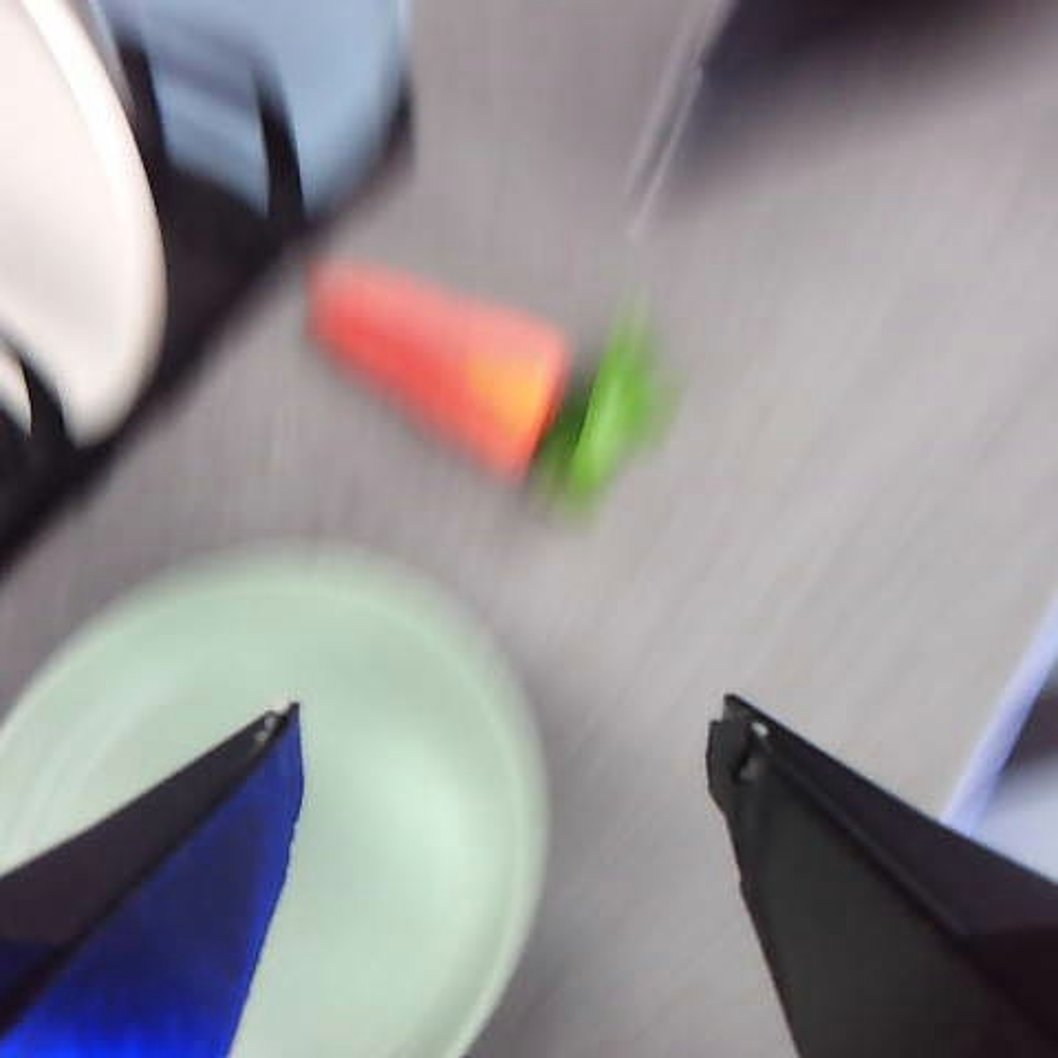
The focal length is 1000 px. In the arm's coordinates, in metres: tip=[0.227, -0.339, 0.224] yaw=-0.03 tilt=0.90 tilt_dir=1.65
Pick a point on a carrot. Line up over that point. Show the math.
Carrot: pixel (452, 380)
Where the gripper would land: (616, 962)
Offset right in the picture ≈ -0.053 m
Offset up in the picture ≈ 0.223 m
Picture right, in the arm's axes = (cos(yaw), sin(yaw)) = (cos(-0.03), sin(-0.03)) = (1.000, -0.030)
Picture up, in the arm's axes = (-sin(yaw), cos(yaw)) = (0.030, 1.000)
Move = offset right * picture right + offset up * picture up = -0.053 * (1.000, -0.030) + 0.223 * (0.030, 1.000) = (-0.046, 0.225) m
Target = tip + move = (0.227, -0.339) + (-0.046, 0.225) = (0.181, -0.114) m
Length of the move = sqrt((-0.046)^2 + 0.225^2) = 0.230 m
Lined up to begin with (within 0.02 m)? 0.230 >= 0.02, so no
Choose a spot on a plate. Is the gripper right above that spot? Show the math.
Plate: pixel (375, 796)
Where the gripper would land: (616, 962)
Offset right in the picture ≈ -0.082 m
Offset up in the picture ≈ 0.055 m
Picture right, in the arm's axes = (cos(yaw), sin(yaw)) = (cos(-0.03), sin(-0.03)) = (1.000, -0.030)
Picture up, in the arm's axes = (-sin(yaw), cos(yaw)) = (0.030, 1.000)
Move = offset right * picture right + offset up * picture up = -0.082 * (1.000, -0.030) + 0.055 * (0.030, 1.000) = (-0.080, 0.057) m
Target = tip + move = (0.227, -0.339) + (-0.080, 0.057) = (0.147, -0.282) m
Length of the move = sqrt((-0.080)^2 + 0.057^2) = 0.098 m
Lined up (within 0.02 m)? 0.098 >= 0.02, so no
